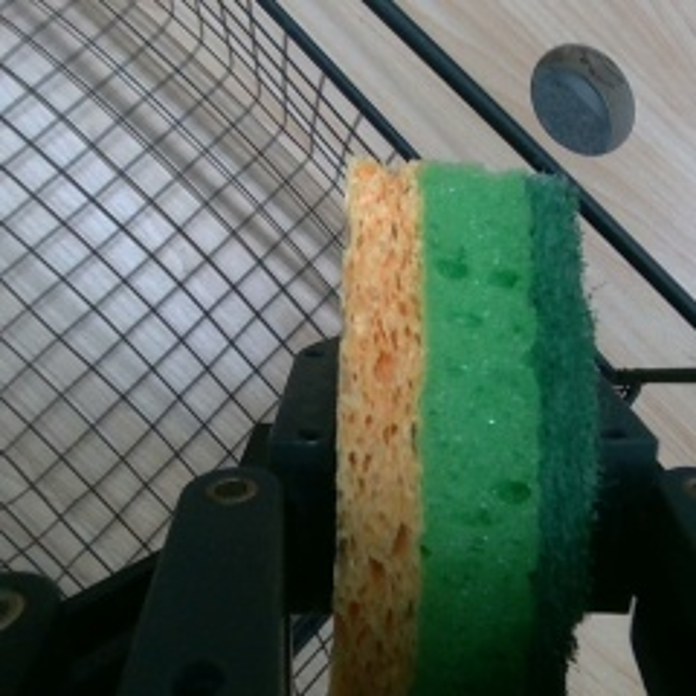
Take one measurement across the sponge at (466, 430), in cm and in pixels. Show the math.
True span ≈ 2.8 cm
Edge pixels: (337, 428), (595, 433)
Span in the image = sqrt((595 - 337)^2 + (433 - 428)^2) = 258 px
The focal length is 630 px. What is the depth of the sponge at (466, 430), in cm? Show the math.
Depth = focal length * true span / span in the image = 630 * 2.8 / 258 = 6.8 cm
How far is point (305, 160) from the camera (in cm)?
22.3
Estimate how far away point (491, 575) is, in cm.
6.3
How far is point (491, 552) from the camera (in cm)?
6.4
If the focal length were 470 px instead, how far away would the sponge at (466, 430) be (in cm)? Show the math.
Depth = focal length * true span / span in the image = 470 * 2.8 / 258 = 5.1 cm
